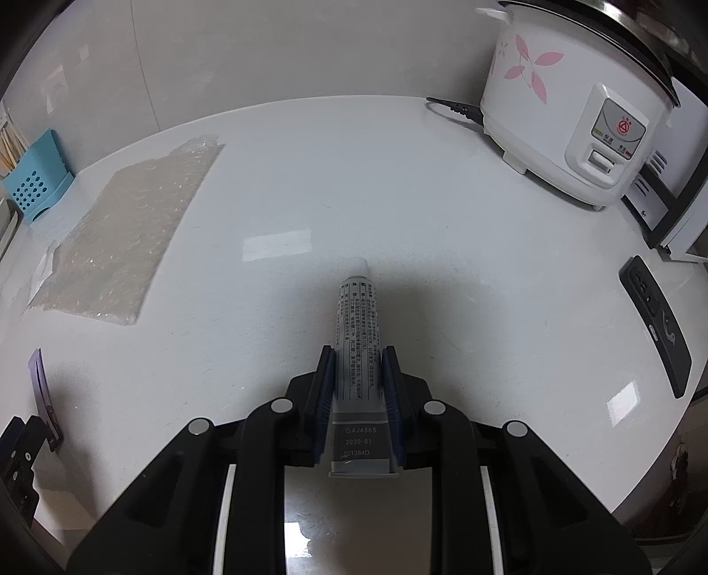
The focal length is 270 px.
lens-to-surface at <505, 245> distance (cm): 18.9
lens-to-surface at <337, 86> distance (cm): 31.9
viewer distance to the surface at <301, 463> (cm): 6.6
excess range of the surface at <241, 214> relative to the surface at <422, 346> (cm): 4.8
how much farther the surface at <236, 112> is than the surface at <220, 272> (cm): 14.3
